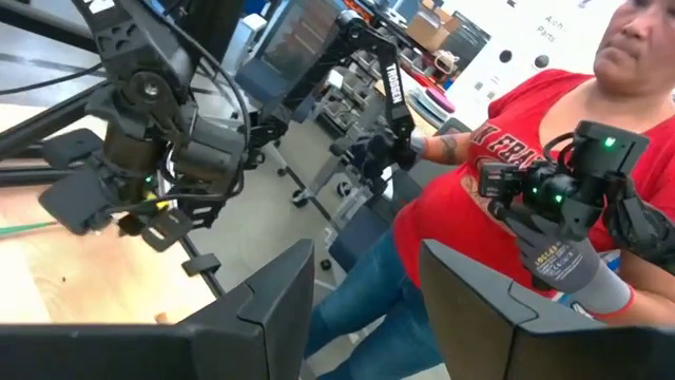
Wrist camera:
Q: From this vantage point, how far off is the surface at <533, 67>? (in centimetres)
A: It's 254.0 cm away.
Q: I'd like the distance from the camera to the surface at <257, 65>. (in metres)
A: Somewhere near 2.210 m.
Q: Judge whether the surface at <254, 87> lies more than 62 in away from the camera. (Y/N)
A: Y
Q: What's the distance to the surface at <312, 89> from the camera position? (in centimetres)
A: Roughly 73.7 cm.
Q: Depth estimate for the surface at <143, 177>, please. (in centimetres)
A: Roughly 37.2 cm from the viewpoint.
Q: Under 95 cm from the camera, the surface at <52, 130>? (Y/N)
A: Y
